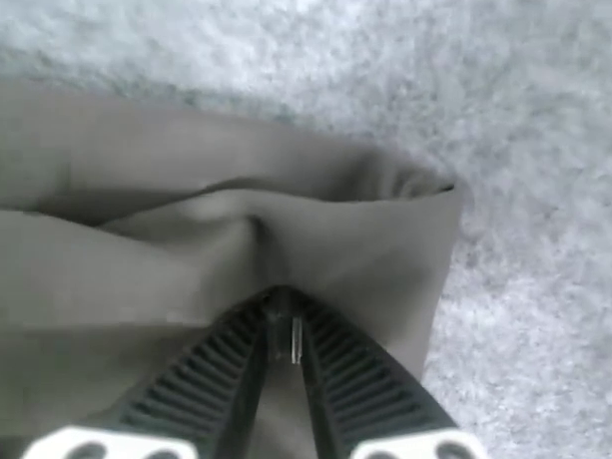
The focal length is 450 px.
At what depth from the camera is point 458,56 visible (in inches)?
3.98

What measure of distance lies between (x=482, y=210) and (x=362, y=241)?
32mm

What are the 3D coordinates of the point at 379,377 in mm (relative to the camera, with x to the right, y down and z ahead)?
(15, 31, 93)

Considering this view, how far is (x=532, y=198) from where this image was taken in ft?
0.368

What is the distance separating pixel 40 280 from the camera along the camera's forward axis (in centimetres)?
12.3

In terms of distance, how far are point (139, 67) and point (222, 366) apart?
0.072 meters

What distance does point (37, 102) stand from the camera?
108 millimetres

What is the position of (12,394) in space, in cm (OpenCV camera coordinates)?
(-8.8, 4.9, 13.7)

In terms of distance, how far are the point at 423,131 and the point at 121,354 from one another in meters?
0.105

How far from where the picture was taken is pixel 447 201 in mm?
111

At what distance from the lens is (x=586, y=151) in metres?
0.107

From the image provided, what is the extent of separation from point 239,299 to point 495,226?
0.234 feet

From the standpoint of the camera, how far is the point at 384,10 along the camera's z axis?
9.9cm

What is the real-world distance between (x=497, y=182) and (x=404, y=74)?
0.036m

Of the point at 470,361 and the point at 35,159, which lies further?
the point at 470,361

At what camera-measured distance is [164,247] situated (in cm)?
11.8

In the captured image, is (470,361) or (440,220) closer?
(440,220)

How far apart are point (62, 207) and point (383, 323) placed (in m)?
0.089

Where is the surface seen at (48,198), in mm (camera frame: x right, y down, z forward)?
(-65, -8, 116)

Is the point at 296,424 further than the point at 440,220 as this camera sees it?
Yes

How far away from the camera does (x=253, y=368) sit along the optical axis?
10.5 cm
